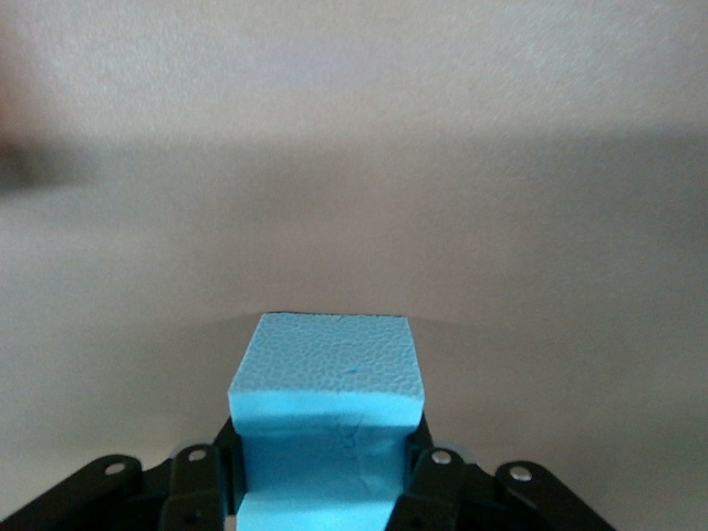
The range from the camera to the light blue cube located at <329, 420> is 124 mm.
A straight line from the light blue cube located at <329, 420> to the spot at <406, 339> would be 47 mm long.
In the depth comparison of the spot at <440, 384> and the spot at <470, 199>, the closer one is the spot at <470, 199>.
The spot at <188, 335> appears at a camera distance of 183 mm.
The spot at <440, 384> and the spot at <188, 335> sit about 112 mm from each other.
The depth of the spot at <406, 339> is 158 mm.
Relative to the camera, the spot at <272, 132> sits at a depth of 153 mm.
